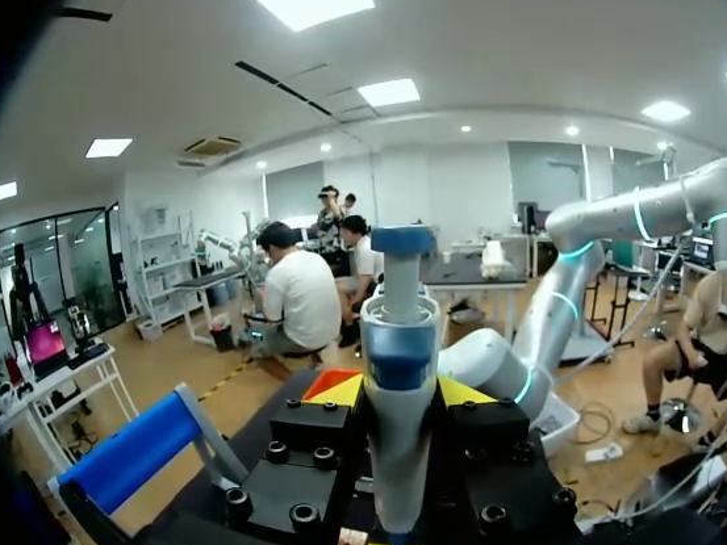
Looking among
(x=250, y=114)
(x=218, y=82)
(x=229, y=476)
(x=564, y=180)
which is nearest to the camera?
(x=229, y=476)

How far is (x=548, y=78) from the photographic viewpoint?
1.85 meters

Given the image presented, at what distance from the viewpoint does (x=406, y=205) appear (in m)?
4.94

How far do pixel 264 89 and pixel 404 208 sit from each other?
3.33m

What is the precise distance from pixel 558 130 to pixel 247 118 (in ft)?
14.91

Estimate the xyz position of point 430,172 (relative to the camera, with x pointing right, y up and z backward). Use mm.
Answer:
(1189, 1830, -4757)

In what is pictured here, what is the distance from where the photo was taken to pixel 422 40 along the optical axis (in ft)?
5.20

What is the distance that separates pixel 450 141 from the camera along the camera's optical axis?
448.0cm

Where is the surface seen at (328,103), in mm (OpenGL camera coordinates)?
(-469, 1973, -2821)

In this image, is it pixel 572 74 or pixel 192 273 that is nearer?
pixel 572 74

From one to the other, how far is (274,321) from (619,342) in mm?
2797

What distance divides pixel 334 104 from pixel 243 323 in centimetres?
293.7

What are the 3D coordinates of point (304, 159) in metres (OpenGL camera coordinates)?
(-1.200, 2.196, -5.079)

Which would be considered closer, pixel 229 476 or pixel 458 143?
pixel 229 476

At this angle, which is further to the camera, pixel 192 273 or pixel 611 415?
pixel 192 273

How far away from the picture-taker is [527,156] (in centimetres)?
421.6

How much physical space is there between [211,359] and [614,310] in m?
3.89

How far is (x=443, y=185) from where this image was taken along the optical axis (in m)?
4.74

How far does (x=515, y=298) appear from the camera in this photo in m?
3.34

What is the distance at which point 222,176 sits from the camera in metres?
5.06

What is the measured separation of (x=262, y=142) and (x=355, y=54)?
257.7cm

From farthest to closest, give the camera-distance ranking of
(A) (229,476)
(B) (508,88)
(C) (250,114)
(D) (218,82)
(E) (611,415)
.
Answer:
(C) (250,114) > (B) (508,88) > (D) (218,82) > (E) (611,415) > (A) (229,476)

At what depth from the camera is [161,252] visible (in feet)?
12.36
